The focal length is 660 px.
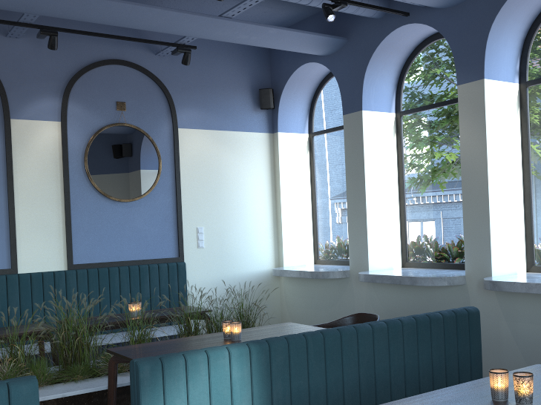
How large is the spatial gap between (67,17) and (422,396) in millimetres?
4610

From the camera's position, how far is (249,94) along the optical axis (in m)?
8.18

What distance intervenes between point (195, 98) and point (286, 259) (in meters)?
2.24

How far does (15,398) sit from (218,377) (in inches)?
34.1

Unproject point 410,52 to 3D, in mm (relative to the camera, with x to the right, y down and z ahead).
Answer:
(1474, -1576, 6917)

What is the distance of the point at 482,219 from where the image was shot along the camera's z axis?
5565mm

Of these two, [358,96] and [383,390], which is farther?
[358,96]

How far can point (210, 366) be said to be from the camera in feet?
9.75

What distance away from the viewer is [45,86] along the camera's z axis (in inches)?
271

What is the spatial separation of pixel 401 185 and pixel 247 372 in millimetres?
4393

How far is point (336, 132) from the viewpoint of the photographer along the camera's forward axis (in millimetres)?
8047

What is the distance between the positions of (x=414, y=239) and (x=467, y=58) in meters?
2.08

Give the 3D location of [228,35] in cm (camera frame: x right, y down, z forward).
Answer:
(-41, -162, 653)

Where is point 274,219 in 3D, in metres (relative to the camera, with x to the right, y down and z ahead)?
(0.05, 0.21, 8.27)

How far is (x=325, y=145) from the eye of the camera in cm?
824

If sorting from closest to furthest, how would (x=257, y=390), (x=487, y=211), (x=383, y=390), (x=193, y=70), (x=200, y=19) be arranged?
1. (x=257, y=390)
2. (x=383, y=390)
3. (x=487, y=211)
4. (x=200, y=19)
5. (x=193, y=70)

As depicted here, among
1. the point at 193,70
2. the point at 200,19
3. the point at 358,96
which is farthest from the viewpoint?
the point at 193,70

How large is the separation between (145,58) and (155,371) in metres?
5.27

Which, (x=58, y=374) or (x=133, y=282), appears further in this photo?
(x=133, y=282)

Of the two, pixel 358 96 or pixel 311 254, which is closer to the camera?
pixel 358 96

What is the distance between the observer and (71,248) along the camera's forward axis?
271 inches

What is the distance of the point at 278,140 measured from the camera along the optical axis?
8.24 metres

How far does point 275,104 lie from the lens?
27.1 feet
